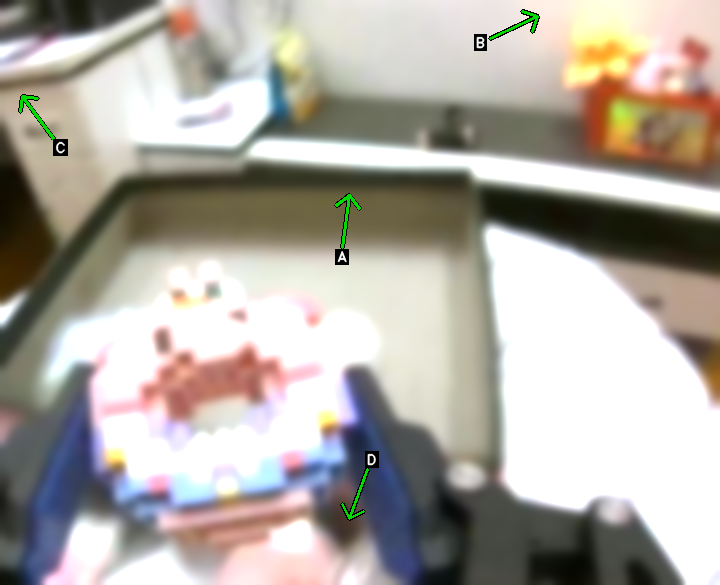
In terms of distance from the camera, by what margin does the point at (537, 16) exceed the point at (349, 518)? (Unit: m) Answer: Around 0.897 m.
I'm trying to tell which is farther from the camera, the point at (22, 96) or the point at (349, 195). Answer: The point at (22, 96).
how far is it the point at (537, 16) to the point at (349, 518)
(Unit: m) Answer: Around 1.254 m.
